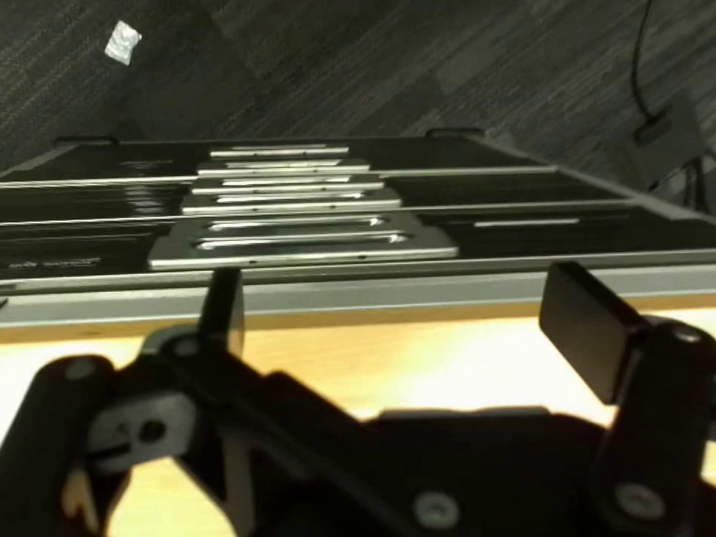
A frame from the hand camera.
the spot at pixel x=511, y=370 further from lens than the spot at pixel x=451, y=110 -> No.
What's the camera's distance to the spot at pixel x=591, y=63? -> Approximately 1.31 m.
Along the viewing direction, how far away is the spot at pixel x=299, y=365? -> I'd estimate 0.30 m.
